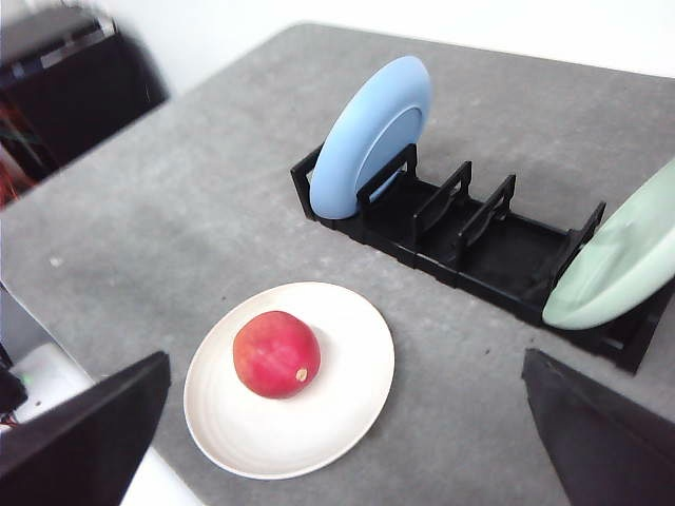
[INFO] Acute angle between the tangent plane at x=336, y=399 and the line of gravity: 88°
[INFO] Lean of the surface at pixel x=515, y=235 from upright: 90°
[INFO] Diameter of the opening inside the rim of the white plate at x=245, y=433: 19 cm
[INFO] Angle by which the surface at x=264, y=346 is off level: 22°
